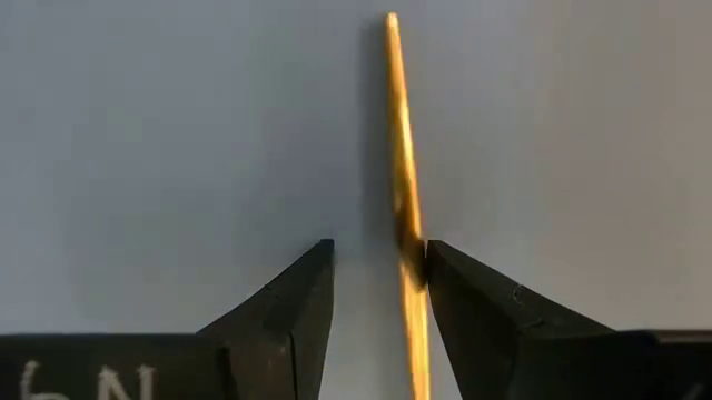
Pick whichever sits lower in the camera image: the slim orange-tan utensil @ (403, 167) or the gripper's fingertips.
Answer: the gripper's fingertips
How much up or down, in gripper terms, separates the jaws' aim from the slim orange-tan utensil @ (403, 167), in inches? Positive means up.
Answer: 1.1
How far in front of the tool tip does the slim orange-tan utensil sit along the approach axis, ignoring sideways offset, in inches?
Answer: 0.2
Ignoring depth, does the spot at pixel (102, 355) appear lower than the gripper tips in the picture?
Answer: yes
